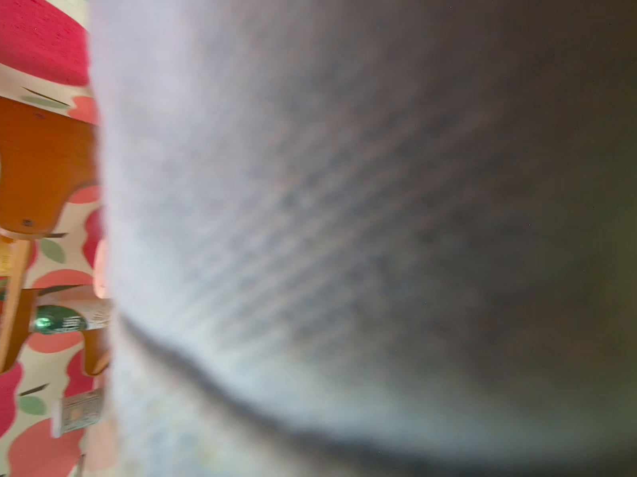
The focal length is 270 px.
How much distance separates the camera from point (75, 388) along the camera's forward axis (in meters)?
0.718

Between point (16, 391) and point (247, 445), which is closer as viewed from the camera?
point (247, 445)

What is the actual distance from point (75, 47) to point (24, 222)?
160mm

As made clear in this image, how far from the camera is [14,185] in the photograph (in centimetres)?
25.4

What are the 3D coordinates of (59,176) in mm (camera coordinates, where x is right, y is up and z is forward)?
(-264, 60, 280)

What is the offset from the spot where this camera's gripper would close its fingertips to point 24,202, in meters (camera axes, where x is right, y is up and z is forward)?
(-0.274, 0.079, 0.158)

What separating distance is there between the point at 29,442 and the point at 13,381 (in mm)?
153

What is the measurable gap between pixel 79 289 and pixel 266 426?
502 mm

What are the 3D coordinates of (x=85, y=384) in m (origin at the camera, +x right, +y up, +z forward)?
(-0.614, -0.360, 0.733)

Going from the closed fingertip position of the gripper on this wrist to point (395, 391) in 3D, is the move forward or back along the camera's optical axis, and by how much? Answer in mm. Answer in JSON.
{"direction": "back", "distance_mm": 44}

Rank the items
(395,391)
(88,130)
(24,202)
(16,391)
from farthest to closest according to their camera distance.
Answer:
(16,391) → (88,130) → (24,202) → (395,391)

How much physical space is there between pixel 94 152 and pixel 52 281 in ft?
1.787

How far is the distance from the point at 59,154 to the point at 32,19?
111 mm

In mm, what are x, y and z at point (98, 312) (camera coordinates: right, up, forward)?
(-337, -105, 423)

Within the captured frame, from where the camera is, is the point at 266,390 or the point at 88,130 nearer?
the point at 266,390

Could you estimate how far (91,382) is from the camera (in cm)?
74.1

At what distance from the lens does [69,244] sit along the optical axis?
2.205 feet

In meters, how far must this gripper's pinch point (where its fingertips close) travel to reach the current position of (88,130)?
0.386

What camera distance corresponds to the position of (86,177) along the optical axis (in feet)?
0.968

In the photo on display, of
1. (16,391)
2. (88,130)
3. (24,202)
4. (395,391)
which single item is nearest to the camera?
(395,391)

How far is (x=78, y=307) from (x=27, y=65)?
0.963 feet

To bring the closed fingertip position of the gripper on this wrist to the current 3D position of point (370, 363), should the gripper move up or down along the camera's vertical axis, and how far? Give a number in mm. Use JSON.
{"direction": "up", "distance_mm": 25}

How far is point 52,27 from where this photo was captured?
23.5 cm

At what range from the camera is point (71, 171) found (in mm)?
287

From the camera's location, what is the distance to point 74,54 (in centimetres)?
27.0

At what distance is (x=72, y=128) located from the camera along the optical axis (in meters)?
0.305

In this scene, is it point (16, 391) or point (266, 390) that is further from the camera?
point (16, 391)
